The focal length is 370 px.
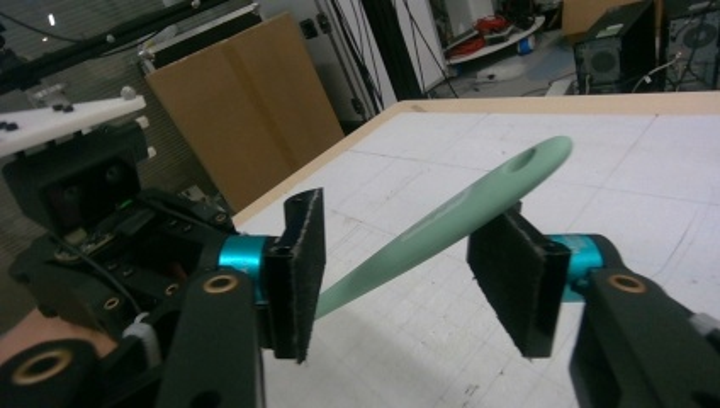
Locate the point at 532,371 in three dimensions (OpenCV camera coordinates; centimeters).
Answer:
(10.2, 9.9, 21.7)

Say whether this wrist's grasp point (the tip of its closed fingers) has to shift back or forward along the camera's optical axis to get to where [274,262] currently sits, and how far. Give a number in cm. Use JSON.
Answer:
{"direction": "back", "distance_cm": 3.9}

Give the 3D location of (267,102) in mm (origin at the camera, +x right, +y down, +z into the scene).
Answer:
(-481, -524, 1924)

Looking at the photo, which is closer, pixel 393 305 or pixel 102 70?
pixel 393 305

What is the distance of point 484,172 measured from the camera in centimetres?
40.7

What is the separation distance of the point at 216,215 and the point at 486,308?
0.637 ft

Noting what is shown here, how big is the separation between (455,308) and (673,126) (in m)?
0.281

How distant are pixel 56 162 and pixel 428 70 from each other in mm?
2658

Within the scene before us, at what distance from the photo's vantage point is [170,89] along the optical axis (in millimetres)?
1688

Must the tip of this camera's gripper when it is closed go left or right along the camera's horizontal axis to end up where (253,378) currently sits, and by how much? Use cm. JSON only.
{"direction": "left", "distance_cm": 2.3}

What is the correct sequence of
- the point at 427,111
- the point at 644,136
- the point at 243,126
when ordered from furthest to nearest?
1. the point at 243,126
2. the point at 427,111
3. the point at 644,136

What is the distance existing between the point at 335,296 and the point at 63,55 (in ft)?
3.730

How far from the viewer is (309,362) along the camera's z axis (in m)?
0.287

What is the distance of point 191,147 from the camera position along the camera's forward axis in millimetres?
1800

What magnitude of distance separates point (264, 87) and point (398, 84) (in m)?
0.758

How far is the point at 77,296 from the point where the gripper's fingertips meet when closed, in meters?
0.125

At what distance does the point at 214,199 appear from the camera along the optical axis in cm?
228.9

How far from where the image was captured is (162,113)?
90.67 inches

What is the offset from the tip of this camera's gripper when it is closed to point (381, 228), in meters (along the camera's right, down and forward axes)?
(0.014, 0.021, 0.286)

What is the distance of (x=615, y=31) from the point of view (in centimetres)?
139.8

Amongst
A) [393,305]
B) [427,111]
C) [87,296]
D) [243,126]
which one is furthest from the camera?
[243,126]

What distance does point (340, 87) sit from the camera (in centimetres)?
239.6

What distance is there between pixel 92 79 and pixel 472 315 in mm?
2530

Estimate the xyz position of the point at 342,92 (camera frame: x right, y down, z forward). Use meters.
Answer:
(-0.115, -0.725, 2.420)

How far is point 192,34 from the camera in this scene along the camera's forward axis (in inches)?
77.01

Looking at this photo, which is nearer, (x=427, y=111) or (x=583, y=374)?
(x=583, y=374)

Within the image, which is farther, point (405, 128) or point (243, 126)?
point (243, 126)
